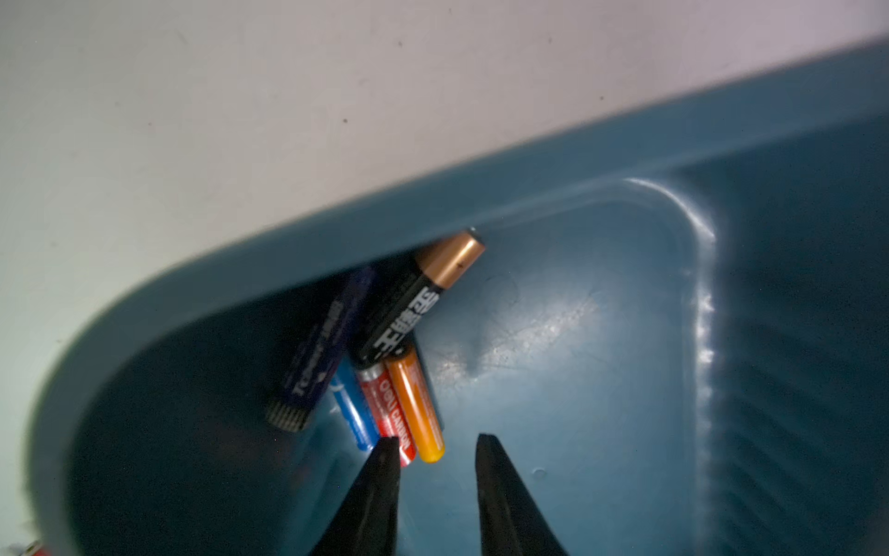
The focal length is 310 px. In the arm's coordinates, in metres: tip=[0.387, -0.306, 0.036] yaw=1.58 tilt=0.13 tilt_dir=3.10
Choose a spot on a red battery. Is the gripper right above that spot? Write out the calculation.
Red battery: pixel (387, 409)
Spot straight below the gripper: (440, 396)
Gap right in the image ≈ -0.020 m
Gap up in the image ≈ -0.003 m
Image right, in the arm's axes = (cos(yaw), sin(yaw)) = (cos(1.58), sin(1.58)) = (-0.009, 1.000)
Image up, in the arm's axes = (-sin(yaw), cos(yaw)) = (-1.000, -0.009)
Move = gap right · image right + gap up · image up = -0.020 · (-0.009, 1.000) + (-0.003) · (-1.000, -0.009) = (0.003, -0.020) m
Goal = tip + move = (0.387, -0.306) + (0.003, -0.020) = (0.390, -0.326) m
Length of the move = √(0.003² + (-0.020)²) = 0.02022 m
Lined up (within 0.02 m)? 0.02022 ≥ 0.02, so no
